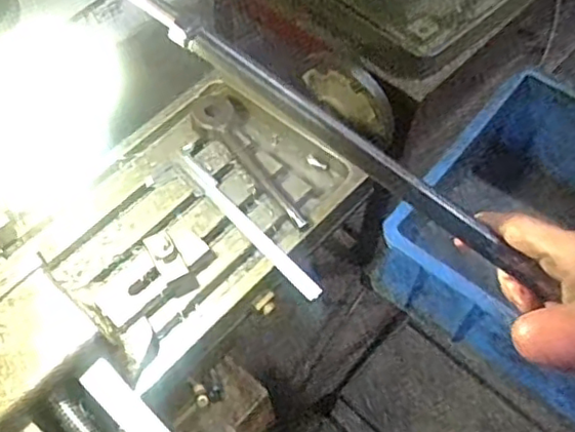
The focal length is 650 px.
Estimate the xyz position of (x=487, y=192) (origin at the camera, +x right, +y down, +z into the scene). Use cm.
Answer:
(26.4, -3.2, 90.3)

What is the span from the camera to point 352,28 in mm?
1109

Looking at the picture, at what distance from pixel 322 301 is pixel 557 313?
1.158 metres

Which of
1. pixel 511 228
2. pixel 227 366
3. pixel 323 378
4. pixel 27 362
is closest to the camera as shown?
pixel 511 228

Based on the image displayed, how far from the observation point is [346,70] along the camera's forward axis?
0.804m

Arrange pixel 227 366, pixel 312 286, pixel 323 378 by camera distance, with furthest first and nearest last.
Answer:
pixel 323 378 → pixel 227 366 → pixel 312 286

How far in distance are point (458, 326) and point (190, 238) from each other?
0.329 metres

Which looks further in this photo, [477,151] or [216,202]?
[477,151]

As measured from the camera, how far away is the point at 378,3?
1098 millimetres

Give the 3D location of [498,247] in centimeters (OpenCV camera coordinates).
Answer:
(12.0, 1.8, 39.0)

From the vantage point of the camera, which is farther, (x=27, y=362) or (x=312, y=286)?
(x=312, y=286)

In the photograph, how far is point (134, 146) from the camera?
29.22 inches

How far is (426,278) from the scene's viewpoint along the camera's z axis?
0.730 m

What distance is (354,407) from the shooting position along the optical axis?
1409 mm

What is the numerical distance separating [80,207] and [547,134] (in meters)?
0.581

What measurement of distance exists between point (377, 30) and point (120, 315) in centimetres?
69.2

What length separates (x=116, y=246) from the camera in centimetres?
67.4

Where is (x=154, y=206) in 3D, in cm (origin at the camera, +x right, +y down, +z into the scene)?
(-14.7, -1.0, 70.1)

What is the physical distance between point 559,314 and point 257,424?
608 mm

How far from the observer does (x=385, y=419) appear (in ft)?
4.605

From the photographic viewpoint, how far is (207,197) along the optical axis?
0.699 m

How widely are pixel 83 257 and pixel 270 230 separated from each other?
20.0 centimetres

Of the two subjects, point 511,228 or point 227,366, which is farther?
point 227,366
